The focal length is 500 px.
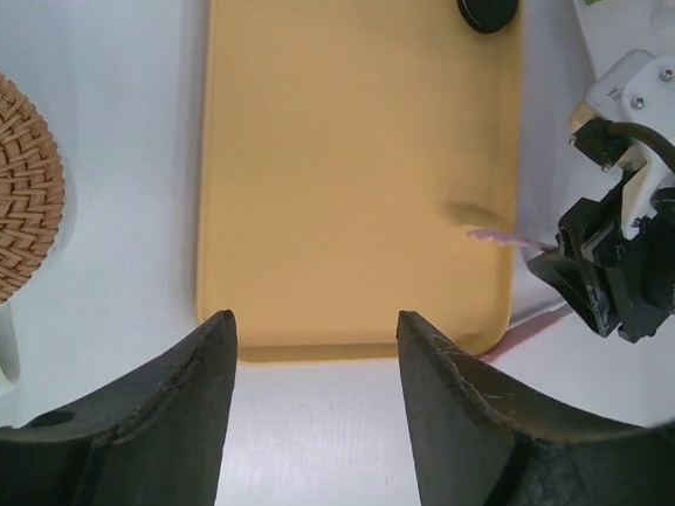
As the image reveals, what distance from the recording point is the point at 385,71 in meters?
0.331

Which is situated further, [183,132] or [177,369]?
[183,132]

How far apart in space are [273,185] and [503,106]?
7.42 inches

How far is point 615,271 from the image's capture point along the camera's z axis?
0.868 ft

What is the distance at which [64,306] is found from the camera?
0.253 meters

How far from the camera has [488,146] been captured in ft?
1.207

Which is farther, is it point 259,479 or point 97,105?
point 259,479

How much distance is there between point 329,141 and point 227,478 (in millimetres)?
212

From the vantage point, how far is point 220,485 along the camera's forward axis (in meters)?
0.287

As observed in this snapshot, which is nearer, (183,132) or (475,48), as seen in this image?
(183,132)

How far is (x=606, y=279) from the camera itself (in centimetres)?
28.1

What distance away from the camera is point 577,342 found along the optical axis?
0.410 meters

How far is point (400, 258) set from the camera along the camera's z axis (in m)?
0.337

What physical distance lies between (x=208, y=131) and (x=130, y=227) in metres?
0.069

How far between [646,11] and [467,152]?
0.234 m

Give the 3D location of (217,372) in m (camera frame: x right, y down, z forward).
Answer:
(-0.028, 0.027, 0.114)

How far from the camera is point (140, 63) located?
26.8cm

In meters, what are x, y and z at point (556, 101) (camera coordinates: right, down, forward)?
(0.170, -0.118, 0.398)

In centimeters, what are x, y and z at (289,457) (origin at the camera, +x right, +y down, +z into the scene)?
(-3.0, 12.6, 30.5)

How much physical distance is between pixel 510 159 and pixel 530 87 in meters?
0.061

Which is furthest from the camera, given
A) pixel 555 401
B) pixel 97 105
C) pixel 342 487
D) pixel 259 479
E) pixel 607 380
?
pixel 607 380

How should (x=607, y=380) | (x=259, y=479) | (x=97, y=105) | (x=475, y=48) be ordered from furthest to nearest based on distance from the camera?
(x=607, y=380) > (x=475, y=48) > (x=259, y=479) > (x=97, y=105)

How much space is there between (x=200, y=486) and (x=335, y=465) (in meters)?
0.238
